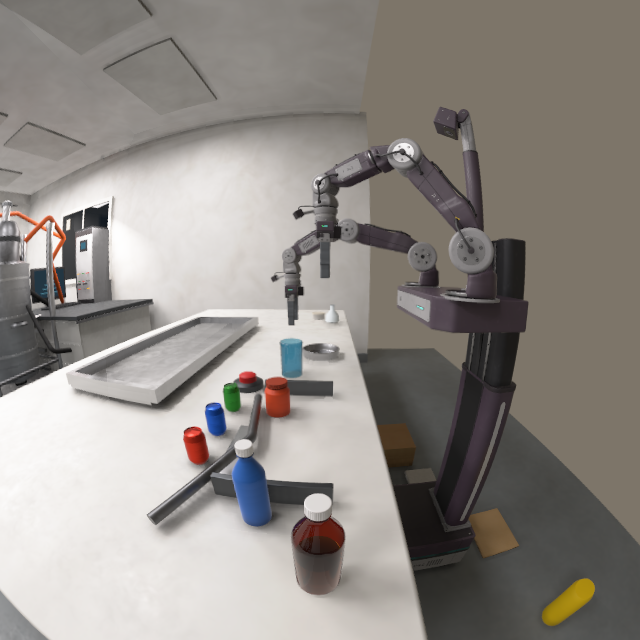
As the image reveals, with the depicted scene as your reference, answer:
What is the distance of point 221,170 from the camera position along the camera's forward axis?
3.242 meters

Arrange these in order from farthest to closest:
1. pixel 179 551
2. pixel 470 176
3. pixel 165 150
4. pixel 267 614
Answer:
pixel 165 150 > pixel 470 176 > pixel 179 551 > pixel 267 614

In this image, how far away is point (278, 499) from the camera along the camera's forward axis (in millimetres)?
447

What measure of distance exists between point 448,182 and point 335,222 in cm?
33.1

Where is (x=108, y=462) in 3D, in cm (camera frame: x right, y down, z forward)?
(-52.5, 35.4, 47.4)

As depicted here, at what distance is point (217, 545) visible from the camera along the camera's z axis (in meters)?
0.331

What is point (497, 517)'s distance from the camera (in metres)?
0.978

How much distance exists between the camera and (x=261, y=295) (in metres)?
3.544

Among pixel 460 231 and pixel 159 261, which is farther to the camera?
pixel 159 261

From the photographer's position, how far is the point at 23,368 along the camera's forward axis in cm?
168.1

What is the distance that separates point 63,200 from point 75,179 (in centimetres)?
50.6

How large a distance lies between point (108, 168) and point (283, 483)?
5.402 meters

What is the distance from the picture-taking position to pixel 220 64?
5.939 ft

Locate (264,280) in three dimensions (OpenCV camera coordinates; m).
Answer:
(-0.723, -0.514, 3.506)

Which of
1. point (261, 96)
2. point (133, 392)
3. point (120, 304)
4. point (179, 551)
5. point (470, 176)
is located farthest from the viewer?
point (120, 304)

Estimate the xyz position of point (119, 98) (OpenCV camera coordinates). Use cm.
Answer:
(-237.6, -262.5, 186.0)

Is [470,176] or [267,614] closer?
[267,614]

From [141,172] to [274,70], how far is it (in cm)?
264.6

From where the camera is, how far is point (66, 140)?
215.6cm

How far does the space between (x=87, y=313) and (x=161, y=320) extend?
144.6 centimetres

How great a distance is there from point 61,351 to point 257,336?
238.4 cm

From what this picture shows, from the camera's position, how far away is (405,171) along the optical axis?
0.586 metres

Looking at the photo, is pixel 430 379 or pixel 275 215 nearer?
pixel 430 379
